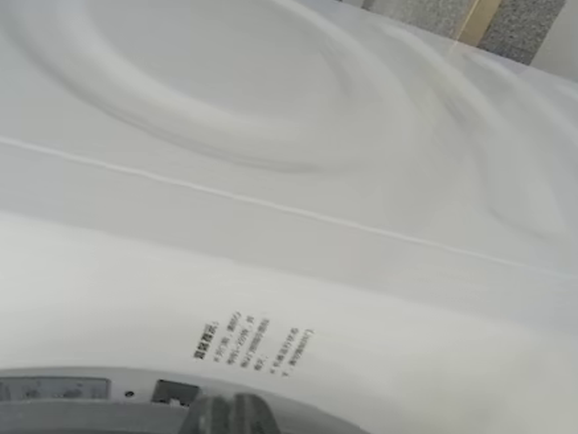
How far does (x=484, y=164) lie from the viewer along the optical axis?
472 millimetres

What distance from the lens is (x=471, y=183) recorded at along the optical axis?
17.03 inches

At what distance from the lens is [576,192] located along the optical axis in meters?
0.501

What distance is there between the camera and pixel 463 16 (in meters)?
1.033

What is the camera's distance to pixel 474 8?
1024mm

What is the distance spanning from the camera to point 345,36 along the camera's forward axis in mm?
602
